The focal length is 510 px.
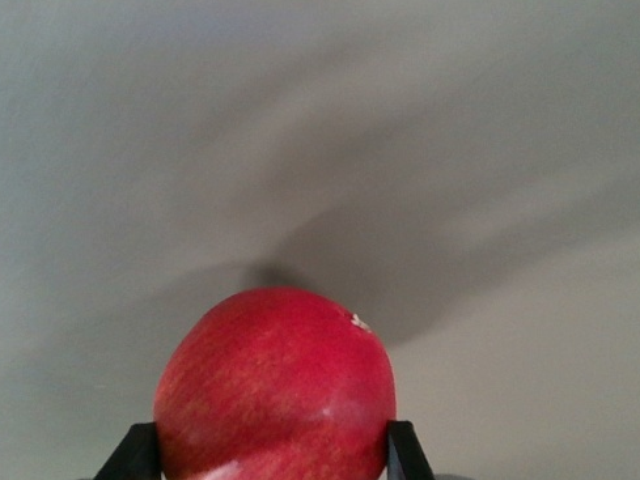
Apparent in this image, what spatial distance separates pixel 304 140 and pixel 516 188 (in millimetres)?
77

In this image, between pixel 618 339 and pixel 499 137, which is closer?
pixel 499 137

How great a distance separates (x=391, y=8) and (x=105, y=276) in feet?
0.46

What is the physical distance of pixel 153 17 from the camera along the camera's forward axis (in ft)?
0.47

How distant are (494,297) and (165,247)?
0.434 ft

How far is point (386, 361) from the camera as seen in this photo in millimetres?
160

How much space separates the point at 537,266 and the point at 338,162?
0.09 m

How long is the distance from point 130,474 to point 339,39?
0.431ft

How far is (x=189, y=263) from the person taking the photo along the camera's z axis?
7.54 inches

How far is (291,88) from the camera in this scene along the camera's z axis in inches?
6.16

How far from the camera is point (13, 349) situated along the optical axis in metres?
0.21

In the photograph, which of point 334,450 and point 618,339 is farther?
point 618,339

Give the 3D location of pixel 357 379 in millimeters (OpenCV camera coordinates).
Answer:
(11, 39, 141)

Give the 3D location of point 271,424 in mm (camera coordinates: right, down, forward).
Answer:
(-13, 48, 130)

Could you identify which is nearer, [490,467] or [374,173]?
[374,173]

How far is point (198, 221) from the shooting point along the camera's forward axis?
18.1 centimetres

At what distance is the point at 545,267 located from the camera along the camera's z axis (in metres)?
0.20

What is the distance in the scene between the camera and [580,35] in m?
0.15

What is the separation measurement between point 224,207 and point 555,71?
0.378ft

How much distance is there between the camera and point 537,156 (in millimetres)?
174

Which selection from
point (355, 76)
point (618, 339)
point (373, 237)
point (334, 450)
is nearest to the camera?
point (334, 450)

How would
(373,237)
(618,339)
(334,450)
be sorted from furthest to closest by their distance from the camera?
(618,339) → (373,237) → (334,450)

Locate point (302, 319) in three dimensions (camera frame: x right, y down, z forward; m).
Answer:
(-0.005, 0.023, 0.145)
